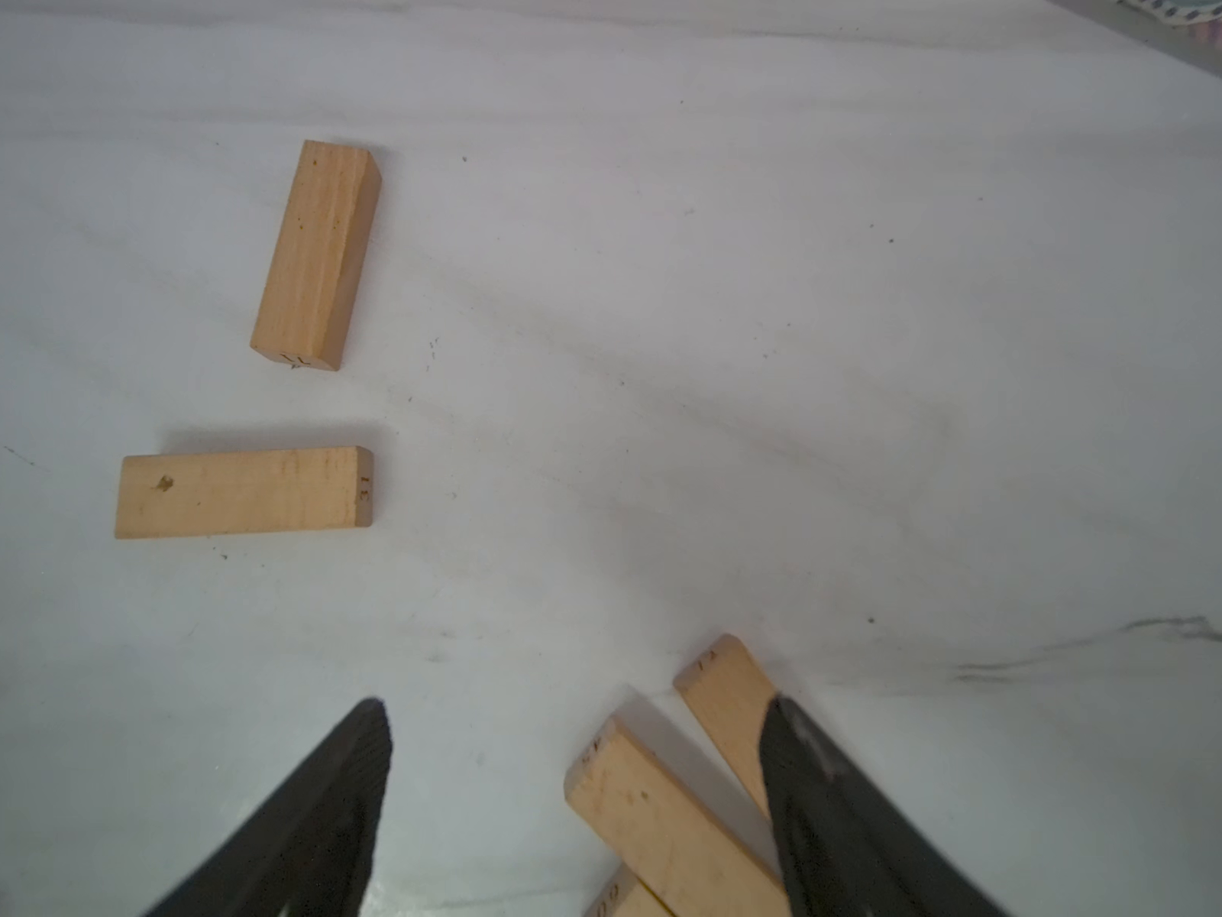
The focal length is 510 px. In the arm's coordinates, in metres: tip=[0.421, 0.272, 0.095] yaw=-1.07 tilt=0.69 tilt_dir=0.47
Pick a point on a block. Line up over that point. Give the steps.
Block: pixel (313, 275)
Spot straight below the gripper: (561, 650)
Error right in the picture ≈ -0.087 m
Error up in the picture ≈ 0.117 m
Picture right, in the arm's axes = (cos(yaw), sin(yaw)) = (cos(-1.07), sin(-1.07)) = (0.480, -0.877)
Picture up, in the arm's axes = (-sin(yaw), cos(yaw)) = (0.877, 0.480)
Move = error right * picture right + error up * picture up = -0.087 * (0.480, -0.877) + 0.117 * (0.877, 0.480) = (0.061, 0.132) m
New position = tip + move = (0.421, 0.272) + (0.061, 0.132) = (0.482, 0.404) m
Length of the move = sqrt(0.061^2 + 0.132^2) = 0.145 m
Lined up to begin with (within 0.02 m)? 0.145 >= 0.02, so no
